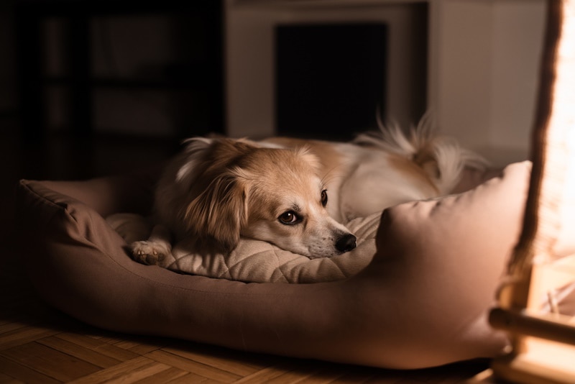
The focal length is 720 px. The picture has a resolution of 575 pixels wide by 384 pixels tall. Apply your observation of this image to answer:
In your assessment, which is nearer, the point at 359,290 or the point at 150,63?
the point at 359,290

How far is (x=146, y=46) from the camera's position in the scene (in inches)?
249

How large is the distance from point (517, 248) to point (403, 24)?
3.37 m

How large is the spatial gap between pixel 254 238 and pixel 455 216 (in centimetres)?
70

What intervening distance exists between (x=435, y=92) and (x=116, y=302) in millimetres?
2408

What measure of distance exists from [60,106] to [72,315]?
545cm

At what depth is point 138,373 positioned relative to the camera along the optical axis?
1690mm

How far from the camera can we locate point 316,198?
2119mm

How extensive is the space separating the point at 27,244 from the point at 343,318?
99 cm

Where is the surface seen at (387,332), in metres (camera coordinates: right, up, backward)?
(0.22, -0.31, -1.58)

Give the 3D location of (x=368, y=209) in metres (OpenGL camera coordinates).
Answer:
(0.28, -0.06, -2.50)

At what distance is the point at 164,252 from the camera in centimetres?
205

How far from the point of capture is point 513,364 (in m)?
1.12

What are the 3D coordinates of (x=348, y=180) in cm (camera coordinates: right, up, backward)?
(21, 4, -254)

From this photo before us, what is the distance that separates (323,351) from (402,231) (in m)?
0.35

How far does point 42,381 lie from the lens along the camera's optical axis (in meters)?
1.65

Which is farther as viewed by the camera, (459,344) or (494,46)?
(494,46)

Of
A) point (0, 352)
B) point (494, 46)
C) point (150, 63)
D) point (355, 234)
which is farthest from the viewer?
point (150, 63)

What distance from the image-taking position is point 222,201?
1.99 m

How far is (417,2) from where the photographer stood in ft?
12.9

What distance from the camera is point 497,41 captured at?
4.15 metres

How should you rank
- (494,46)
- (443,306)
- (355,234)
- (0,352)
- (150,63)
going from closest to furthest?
(443,306)
(0,352)
(355,234)
(494,46)
(150,63)

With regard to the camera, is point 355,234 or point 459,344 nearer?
point 459,344
